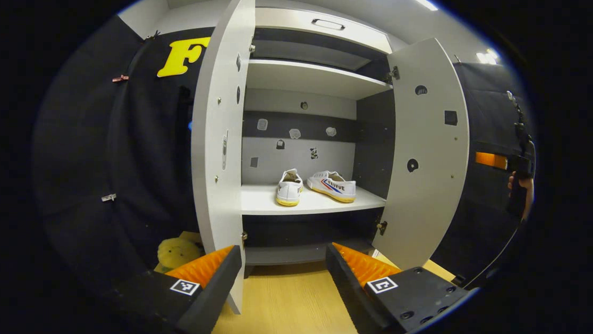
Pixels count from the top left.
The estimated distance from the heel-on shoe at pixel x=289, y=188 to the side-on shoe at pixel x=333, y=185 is 15.2 centimeters.
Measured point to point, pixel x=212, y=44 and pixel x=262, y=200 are 44.9 centimeters apart.
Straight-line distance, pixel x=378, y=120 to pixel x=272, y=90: 43.8 centimeters.
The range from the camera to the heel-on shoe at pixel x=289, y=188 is 47.0 centimeters.
